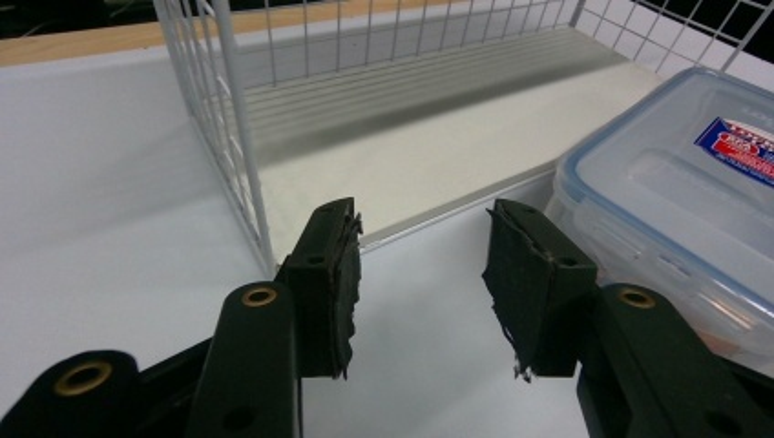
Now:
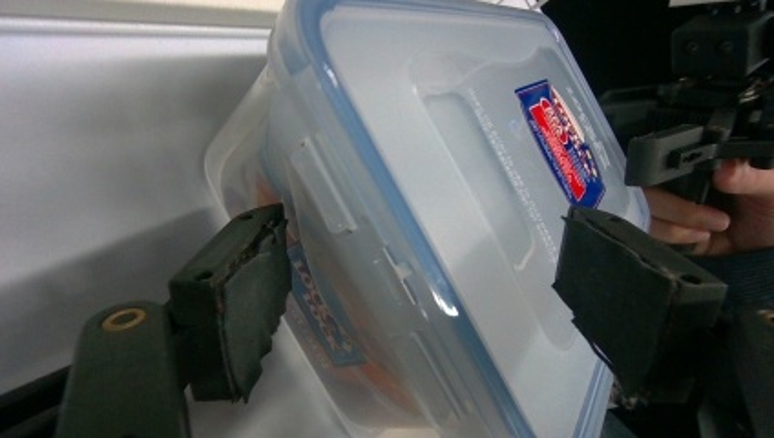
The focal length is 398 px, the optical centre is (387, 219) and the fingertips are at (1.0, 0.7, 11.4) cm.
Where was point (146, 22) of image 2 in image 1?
[472, 201]
